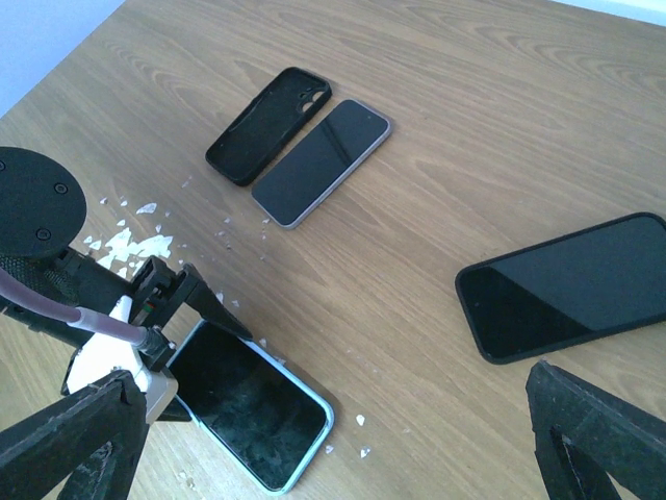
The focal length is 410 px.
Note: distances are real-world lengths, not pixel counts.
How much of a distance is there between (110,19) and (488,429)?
2.689ft

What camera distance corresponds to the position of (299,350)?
1.108 feet

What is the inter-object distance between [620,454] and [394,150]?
0.352 meters

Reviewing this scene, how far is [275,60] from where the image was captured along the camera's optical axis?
504mm

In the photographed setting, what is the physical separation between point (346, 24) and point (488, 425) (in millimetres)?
459

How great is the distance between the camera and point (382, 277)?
1.122 feet

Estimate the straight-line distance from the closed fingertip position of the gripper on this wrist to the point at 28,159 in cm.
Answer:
21.2

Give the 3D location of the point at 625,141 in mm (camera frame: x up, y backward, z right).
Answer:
(89, -327, 236)

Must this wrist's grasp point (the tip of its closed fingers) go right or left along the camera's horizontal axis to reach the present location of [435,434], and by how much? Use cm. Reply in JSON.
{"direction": "right", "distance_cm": 7.0}

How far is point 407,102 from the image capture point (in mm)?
412

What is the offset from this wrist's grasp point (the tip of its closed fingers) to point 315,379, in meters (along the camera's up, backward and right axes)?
(-0.069, -0.227, -0.015)

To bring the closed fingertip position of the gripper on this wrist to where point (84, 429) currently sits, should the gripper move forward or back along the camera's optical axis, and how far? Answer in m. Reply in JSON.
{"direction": "back", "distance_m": 0.022}

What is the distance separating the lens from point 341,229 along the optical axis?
374mm

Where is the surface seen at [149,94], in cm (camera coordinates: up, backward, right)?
(21.7, -55.8, -25.6)

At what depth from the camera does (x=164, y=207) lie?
456mm

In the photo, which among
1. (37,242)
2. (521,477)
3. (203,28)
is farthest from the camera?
(203,28)

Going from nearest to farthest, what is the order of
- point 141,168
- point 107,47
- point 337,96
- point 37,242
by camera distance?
1. point 37,242
2. point 337,96
3. point 141,168
4. point 107,47

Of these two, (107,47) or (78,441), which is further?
(107,47)

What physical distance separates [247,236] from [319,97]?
6.72 inches

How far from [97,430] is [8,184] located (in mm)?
184

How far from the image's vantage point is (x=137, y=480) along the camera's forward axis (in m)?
0.333

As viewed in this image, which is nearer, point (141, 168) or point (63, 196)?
point (63, 196)

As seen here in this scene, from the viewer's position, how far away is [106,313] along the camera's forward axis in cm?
27.3

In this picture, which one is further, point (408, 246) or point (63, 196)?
point (408, 246)

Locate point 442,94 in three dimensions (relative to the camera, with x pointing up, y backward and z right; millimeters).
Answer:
(156, -403, 107)

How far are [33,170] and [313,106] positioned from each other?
0.286 m

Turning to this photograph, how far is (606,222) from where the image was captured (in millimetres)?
295
